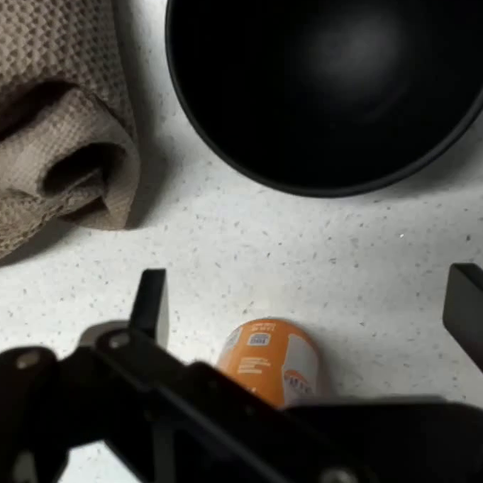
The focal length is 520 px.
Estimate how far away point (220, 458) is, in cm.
8.1
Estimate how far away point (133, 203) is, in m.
0.289
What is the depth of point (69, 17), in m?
0.225
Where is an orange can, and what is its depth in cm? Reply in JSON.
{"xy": [269, 360], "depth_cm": 24.5}
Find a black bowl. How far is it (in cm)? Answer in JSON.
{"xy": [335, 71], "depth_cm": 23.9}
